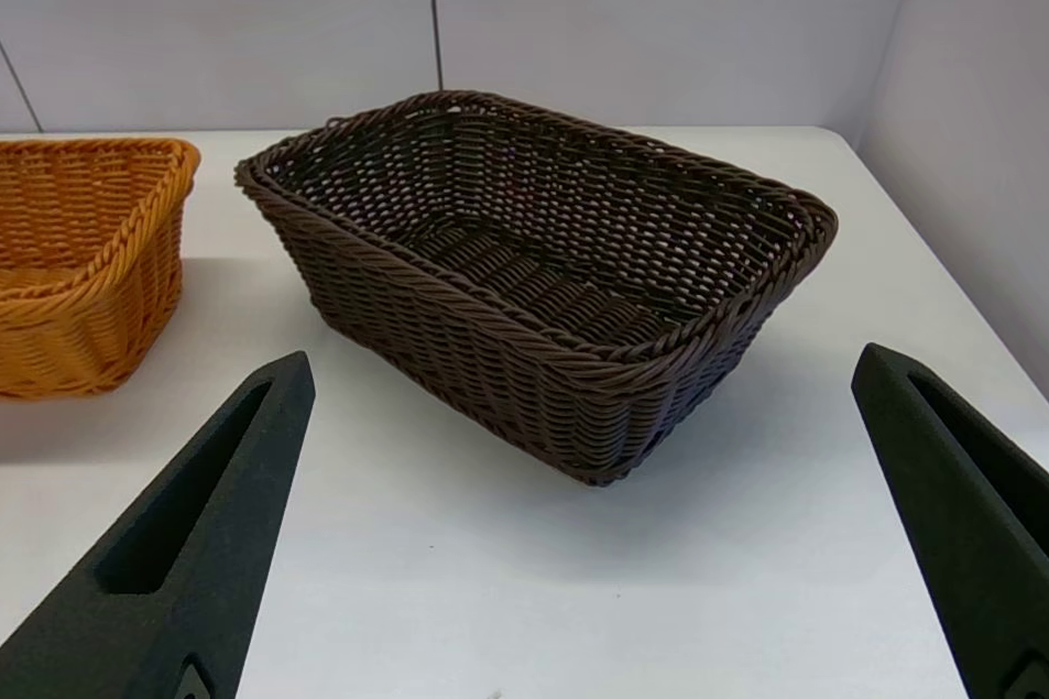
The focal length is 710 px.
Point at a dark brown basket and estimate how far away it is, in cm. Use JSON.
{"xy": [561, 262], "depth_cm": 54.3}
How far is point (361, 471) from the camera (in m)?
0.409
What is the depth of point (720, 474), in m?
0.402
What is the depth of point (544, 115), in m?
0.499
